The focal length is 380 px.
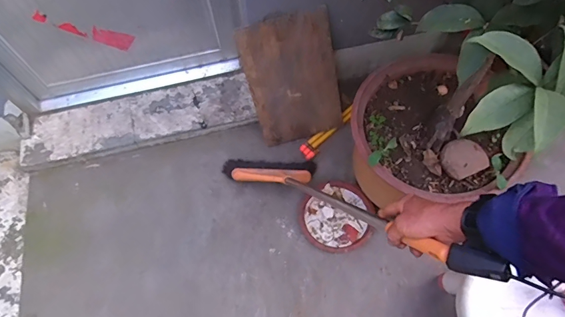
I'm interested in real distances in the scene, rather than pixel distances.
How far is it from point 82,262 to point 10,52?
0.720 meters

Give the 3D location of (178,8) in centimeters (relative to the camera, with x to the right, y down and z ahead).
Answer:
(-34.7, -50.2, 128.7)

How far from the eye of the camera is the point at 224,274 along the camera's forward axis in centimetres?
122.9

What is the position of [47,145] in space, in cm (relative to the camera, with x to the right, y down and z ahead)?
(-85.1, -4.7, 139.2)

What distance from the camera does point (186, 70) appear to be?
1487 mm

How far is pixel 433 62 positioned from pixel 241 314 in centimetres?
95.8

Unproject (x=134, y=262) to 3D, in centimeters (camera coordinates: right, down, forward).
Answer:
(-47.4, 33.4, 122.8)

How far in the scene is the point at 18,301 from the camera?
1.212 m

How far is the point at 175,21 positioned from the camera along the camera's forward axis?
1.331 meters

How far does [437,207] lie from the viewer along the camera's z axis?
53.7 centimetres

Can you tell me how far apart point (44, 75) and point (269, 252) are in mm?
1008

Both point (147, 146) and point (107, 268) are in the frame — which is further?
point (147, 146)

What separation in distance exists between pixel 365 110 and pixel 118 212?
2.910 feet

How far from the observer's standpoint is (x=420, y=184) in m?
1.020

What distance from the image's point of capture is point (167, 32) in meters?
1.359

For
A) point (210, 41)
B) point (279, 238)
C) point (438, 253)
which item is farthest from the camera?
point (210, 41)

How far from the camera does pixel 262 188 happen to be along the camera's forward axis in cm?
135.7

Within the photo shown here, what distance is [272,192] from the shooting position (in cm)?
134.3

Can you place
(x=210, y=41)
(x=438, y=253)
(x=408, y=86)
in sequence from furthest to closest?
(x=210, y=41), (x=408, y=86), (x=438, y=253)

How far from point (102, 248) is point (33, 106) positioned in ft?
1.962

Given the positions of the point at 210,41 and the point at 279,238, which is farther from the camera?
the point at 210,41

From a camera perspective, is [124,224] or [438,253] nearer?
[438,253]

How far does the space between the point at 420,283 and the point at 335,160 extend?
49.1cm
